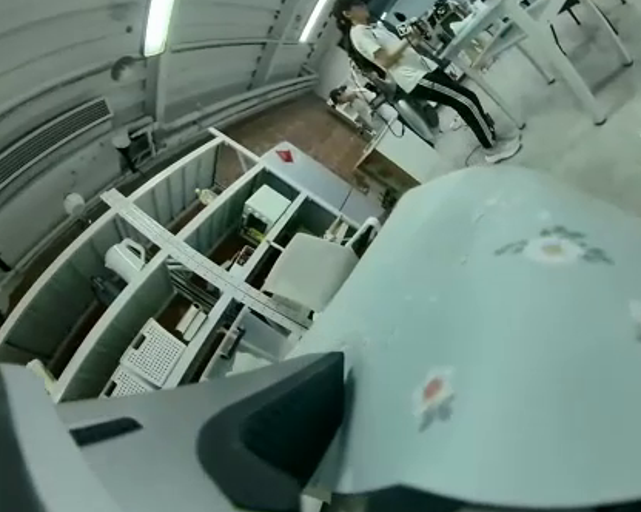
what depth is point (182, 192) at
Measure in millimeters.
1752 millimeters
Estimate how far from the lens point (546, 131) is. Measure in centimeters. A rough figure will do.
92 centimeters
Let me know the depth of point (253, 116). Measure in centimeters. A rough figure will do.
314 centimeters
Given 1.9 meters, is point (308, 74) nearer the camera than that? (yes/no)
No
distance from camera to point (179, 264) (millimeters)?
1301 millimeters
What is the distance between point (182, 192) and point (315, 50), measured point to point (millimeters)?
4235 millimeters
